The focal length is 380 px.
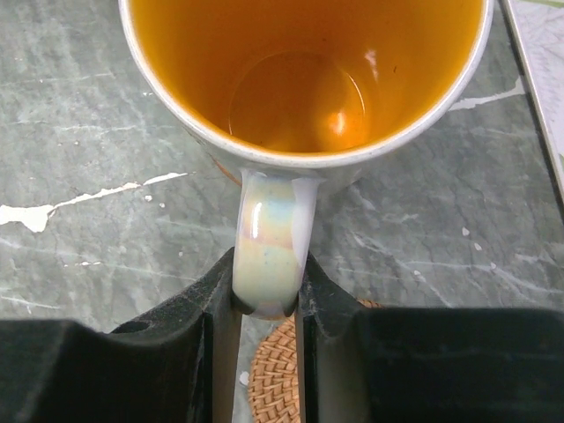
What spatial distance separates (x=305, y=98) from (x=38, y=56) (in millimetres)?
158

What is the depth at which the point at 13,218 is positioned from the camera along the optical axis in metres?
0.21

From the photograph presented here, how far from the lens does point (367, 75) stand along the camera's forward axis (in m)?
0.17

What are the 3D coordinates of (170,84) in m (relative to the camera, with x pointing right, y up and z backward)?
(-0.026, 0.030, -0.090)

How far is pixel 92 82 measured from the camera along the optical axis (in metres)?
0.22

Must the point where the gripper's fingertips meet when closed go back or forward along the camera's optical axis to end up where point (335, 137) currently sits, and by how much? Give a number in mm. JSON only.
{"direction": "forward", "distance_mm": 38}

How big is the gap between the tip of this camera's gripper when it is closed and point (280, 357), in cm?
8.1

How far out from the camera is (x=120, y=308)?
21.0cm

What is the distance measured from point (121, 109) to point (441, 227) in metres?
0.19

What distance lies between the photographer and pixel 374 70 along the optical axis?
0.16 m

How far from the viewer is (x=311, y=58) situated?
185 mm

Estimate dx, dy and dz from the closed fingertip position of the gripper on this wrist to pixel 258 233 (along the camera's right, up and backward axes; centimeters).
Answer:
(-0.2, 1.2, 4.5)

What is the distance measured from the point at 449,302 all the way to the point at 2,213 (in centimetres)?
25.4

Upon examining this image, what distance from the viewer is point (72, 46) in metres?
0.22

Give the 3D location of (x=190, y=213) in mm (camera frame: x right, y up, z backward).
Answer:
(-50, -1, -212)

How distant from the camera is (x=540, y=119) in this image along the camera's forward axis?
0.21m

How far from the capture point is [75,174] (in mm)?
214

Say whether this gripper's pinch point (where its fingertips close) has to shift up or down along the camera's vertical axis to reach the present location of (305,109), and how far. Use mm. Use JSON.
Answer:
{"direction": "up", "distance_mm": 68}

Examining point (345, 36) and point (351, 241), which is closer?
point (345, 36)

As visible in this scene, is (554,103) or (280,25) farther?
(554,103)

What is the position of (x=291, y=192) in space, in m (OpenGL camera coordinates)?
(0.002, 0.005, -0.101)

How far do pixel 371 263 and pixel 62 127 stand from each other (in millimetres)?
190

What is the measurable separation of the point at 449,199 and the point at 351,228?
0.189 ft

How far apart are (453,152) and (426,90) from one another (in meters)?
0.11

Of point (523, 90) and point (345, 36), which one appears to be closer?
point (345, 36)
